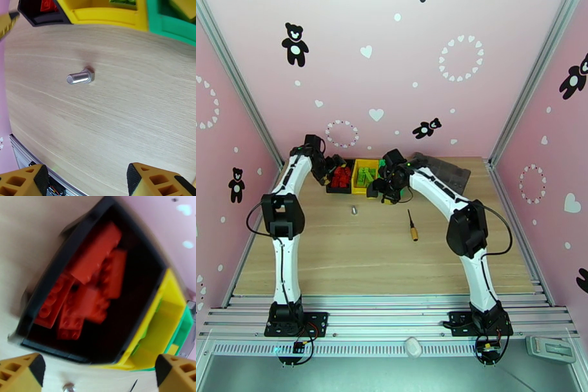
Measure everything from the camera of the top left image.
In the eye-in-hand camera, the up/down gap between the gripper's aim and the green bin at x=179, y=31 is 10.5 centimetres up.
Relative to the gripper, the green bin at x=179, y=31 is on the right.
For the fingertips to be even with the green bin at x=179, y=31, the arm must advance 7.0 centimetres.
